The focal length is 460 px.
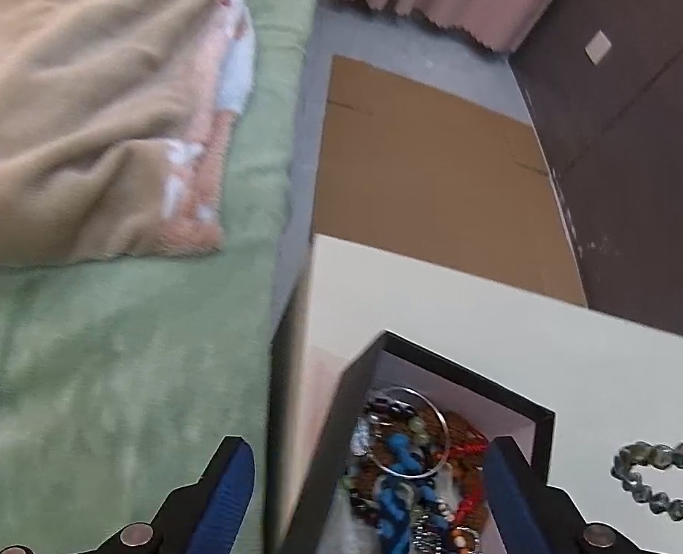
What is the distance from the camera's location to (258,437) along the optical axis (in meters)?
0.223

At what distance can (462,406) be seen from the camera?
222 millimetres

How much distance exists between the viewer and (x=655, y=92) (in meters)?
0.858

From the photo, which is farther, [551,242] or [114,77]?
[551,242]

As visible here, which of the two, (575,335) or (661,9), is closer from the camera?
(575,335)

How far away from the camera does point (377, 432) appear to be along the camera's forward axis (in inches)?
8.49

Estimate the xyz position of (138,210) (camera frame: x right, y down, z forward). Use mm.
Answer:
(-112, -39, 234)

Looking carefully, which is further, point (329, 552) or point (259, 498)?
point (259, 498)

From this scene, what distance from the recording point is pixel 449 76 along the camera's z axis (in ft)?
4.393

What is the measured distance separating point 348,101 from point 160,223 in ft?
3.168

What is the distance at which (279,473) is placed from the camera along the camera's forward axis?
225mm

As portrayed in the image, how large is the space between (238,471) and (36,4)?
13.84 inches

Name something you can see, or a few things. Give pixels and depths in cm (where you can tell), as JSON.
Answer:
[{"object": "black box", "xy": [536, 415], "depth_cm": 20.8}, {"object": "grey bracelet", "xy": [659, 481]}, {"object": "silver ring", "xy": [412, 429]}]

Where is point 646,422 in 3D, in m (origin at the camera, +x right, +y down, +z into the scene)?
(0.252, 0.115, 0.303)

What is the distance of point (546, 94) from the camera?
1311 millimetres

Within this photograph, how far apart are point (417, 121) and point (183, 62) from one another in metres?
0.930

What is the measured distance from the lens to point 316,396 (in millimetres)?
235

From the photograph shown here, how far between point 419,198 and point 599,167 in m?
0.513
